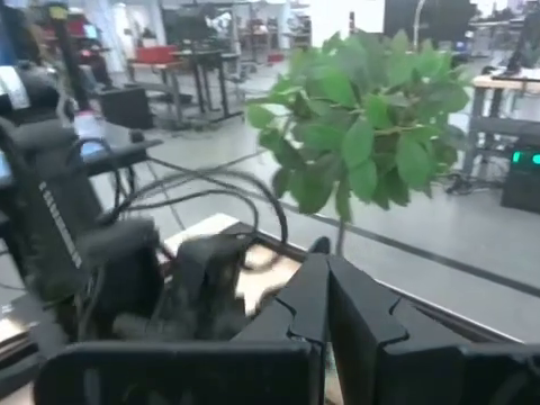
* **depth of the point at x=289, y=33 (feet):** 16
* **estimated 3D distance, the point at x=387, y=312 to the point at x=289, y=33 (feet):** 18
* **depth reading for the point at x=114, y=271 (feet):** 1
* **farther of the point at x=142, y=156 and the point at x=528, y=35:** point at x=528, y=35
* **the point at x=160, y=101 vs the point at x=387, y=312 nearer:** point at x=387, y=312
